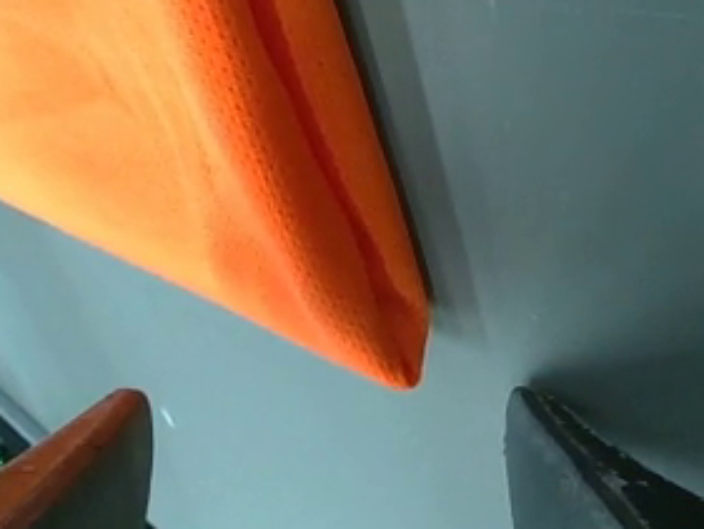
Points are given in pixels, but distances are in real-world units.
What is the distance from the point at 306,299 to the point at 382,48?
0.039 meters

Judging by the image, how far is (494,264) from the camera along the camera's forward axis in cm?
13.6

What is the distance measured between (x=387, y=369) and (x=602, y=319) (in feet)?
0.126

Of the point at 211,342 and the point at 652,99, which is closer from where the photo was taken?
the point at 652,99

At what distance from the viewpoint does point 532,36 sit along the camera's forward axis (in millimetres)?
107

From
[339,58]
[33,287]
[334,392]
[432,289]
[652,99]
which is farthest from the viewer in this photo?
[33,287]

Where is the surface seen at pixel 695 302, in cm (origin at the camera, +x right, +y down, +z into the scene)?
(3.9, 0.4, 11.1)

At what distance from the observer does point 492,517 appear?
0.594ft

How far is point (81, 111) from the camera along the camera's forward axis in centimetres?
18.0

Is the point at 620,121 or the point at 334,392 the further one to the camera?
the point at 334,392

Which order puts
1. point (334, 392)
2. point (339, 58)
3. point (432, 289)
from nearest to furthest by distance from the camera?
point (339, 58) < point (432, 289) < point (334, 392)

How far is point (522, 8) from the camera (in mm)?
106

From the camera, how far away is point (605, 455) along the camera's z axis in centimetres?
11.4

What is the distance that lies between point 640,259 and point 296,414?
12.9cm

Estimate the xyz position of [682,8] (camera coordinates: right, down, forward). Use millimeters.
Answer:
(31, -24, 91)

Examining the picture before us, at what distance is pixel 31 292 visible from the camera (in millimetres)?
373

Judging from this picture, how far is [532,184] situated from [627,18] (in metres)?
0.029

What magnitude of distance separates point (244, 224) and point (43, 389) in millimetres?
353

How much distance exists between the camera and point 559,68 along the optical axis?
0.350ft

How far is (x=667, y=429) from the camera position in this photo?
0.419 ft

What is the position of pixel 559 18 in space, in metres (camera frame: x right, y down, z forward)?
(0.022, -0.026, 0.103)
